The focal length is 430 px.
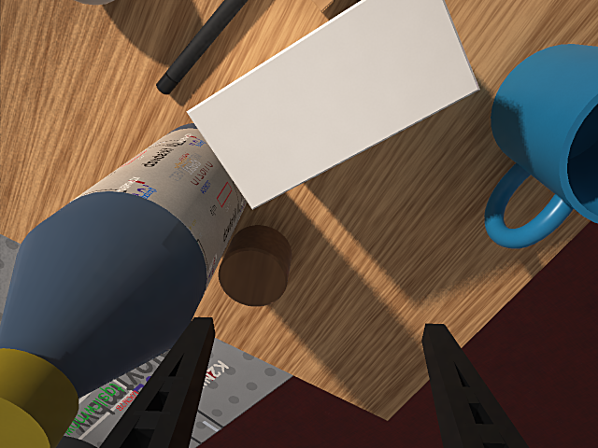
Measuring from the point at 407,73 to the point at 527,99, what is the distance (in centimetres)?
8.3

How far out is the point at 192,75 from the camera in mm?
246

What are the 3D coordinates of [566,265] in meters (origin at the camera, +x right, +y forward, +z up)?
(0.663, 1.054, -0.103)

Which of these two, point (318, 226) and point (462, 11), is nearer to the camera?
point (462, 11)

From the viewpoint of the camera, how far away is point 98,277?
12.7 cm

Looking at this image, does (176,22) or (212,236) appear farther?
(176,22)

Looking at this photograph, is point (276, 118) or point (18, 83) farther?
point (18, 83)

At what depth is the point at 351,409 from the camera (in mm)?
1324

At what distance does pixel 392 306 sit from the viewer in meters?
0.31

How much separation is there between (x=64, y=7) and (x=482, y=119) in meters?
0.24

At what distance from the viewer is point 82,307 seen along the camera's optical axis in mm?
121

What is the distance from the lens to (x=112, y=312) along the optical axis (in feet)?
0.41

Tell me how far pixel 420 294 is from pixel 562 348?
3.651ft

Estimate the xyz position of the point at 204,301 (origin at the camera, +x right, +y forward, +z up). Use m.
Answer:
(-0.070, 0.316, -0.058)

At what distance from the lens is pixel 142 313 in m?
0.13

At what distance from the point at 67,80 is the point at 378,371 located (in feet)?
0.97

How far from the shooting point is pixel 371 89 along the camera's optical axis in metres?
0.16
